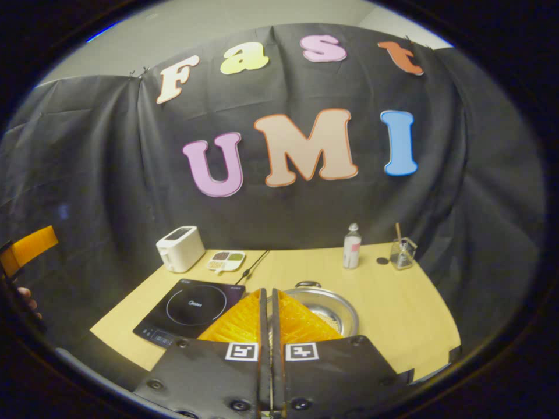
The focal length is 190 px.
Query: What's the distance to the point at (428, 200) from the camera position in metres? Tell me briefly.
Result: Somewhere near 0.699 m.
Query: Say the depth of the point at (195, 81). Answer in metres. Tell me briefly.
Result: Close to 0.626 m.
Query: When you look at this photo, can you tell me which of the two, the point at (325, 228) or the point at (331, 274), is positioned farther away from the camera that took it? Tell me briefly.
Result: It's the point at (325, 228).
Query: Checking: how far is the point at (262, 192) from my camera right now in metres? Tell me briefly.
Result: About 0.784 m.
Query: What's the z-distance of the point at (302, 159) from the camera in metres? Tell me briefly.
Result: The camera is 0.721 m from the point at (302, 159).
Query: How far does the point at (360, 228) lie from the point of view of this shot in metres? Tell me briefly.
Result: It's about 0.793 m away.
